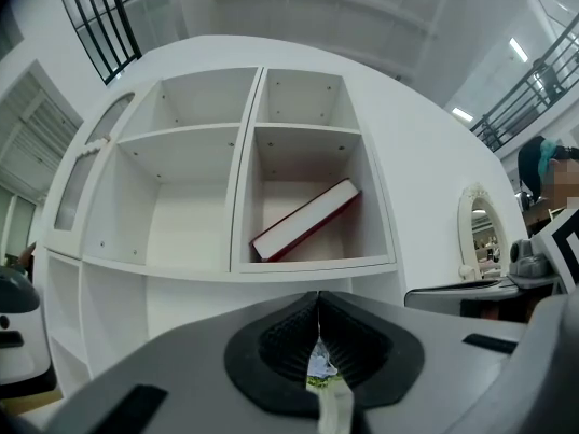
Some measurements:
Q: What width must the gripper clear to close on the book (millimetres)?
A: The book measures 60 mm across.
